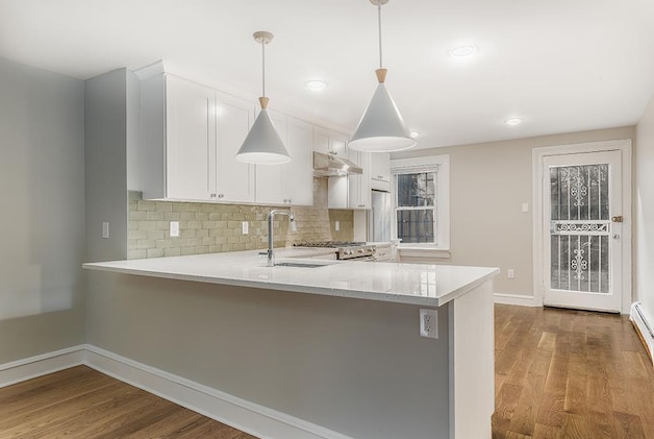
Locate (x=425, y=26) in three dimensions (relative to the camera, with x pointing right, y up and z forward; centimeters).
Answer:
(57, 111, 241)

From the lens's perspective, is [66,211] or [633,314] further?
[633,314]

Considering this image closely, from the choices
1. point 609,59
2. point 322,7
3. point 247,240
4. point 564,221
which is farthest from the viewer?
point 564,221

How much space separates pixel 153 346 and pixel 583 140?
17.2ft

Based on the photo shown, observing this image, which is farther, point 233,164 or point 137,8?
point 233,164

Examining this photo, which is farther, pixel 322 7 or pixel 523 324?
pixel 523 324

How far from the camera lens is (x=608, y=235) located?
5002 millimetres

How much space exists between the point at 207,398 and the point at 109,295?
1277mm

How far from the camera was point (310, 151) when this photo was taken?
436 centimetres

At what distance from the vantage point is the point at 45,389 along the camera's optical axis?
9.31 feet

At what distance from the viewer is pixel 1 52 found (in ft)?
9.22

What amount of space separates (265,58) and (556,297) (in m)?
4.70

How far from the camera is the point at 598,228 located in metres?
5.05

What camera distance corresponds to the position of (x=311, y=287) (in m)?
1.71

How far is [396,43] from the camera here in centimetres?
263

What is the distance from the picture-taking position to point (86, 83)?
3350mm

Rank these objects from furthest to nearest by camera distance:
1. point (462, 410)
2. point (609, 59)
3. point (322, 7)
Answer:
point (609, 59) > point (322, 7) > point (462, 410)

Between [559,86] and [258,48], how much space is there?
247cm

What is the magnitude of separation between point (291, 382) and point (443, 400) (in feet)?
2.63

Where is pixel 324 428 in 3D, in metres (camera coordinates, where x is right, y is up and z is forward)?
(-0.01, -1.01, 2.03)

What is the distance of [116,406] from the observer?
8.45 feet

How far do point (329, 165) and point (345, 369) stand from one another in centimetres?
257

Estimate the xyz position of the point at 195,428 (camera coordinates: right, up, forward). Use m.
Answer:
(-0.72, -1.14, 2.29)
